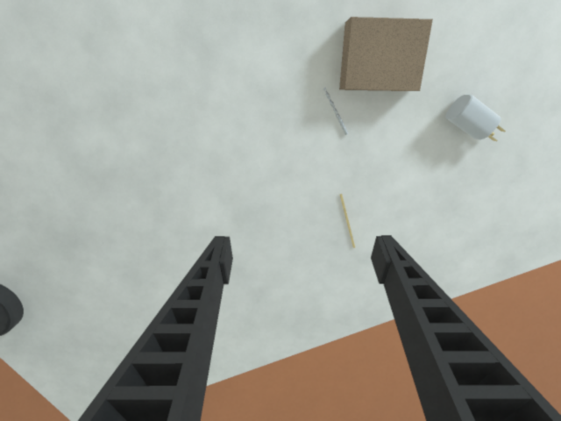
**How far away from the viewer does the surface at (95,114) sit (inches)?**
13.3

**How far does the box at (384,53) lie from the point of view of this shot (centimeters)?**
30.1

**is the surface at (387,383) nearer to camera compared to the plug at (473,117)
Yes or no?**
No

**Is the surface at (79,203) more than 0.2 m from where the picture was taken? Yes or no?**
Yes

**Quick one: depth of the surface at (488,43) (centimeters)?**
32.4

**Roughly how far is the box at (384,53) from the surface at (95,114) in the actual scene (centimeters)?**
32.7

